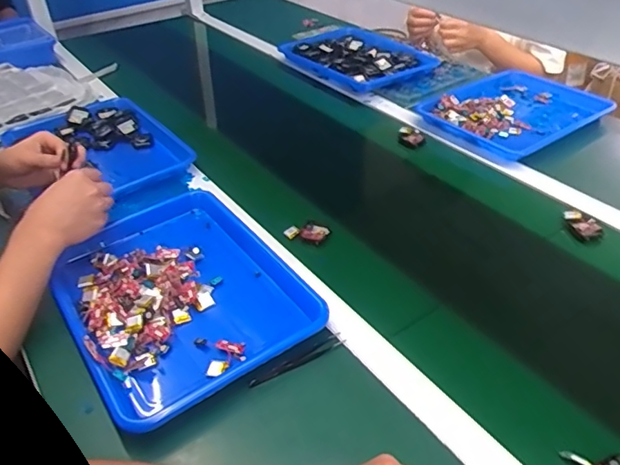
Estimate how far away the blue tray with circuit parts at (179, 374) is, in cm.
65.6
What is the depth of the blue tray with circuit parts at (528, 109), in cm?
103.5
